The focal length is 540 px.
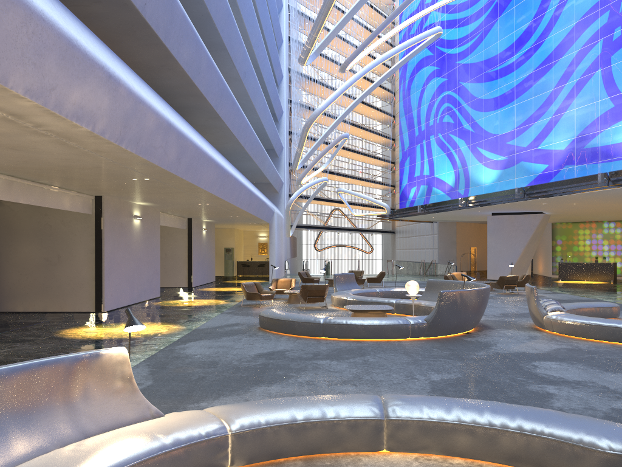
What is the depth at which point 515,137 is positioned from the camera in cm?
2794

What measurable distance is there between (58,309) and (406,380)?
40.0ft

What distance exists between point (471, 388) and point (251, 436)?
366 cm

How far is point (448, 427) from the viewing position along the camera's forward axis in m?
4.54

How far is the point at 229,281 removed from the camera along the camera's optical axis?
32333mm

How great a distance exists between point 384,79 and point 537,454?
2537 cm

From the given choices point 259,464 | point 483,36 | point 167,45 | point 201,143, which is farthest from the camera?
point 483,36

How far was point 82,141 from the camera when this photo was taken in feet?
26.8

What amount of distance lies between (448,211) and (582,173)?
11.0 metres

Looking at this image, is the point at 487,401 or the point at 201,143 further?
the point at 201,143

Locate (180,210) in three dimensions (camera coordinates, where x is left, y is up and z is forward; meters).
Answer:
(5.26, 1.68, 21.65)

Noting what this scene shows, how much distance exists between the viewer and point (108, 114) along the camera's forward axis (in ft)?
25.3

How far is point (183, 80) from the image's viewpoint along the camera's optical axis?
15584 mm

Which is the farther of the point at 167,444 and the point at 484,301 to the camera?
the point at 484,301

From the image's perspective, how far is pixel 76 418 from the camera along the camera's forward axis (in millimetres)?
4054

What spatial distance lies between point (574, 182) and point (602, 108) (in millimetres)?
3533

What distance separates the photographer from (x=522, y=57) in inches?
1079

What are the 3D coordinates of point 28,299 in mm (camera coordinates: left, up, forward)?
(8352, -1403, 15901)

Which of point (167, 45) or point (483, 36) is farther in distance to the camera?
point (483, 36)

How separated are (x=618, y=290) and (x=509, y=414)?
74.7 feet

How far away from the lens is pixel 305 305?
1768 centimetres

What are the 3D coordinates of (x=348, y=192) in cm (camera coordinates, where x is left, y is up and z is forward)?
(-271, 431, 3904)

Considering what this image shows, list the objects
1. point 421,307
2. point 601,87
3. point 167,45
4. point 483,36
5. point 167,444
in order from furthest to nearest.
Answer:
point 483,36 > point 601,87 > point 421,307 > point 167,45 > point 167,444
